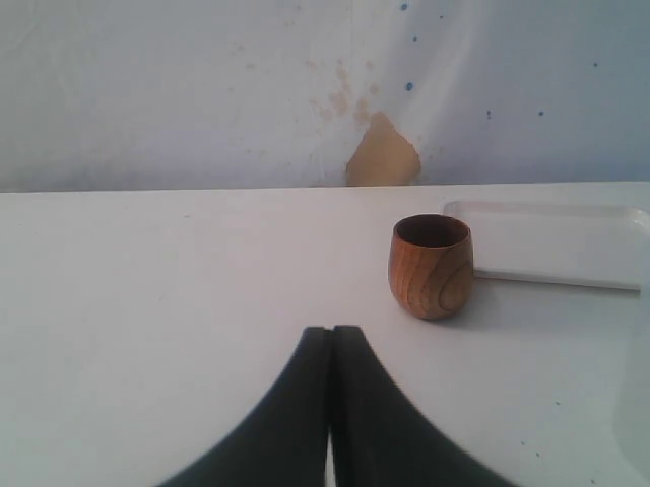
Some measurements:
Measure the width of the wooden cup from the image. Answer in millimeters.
I'd put it at 69 millimetres.
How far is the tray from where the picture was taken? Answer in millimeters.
Depth: 532 millimetres.
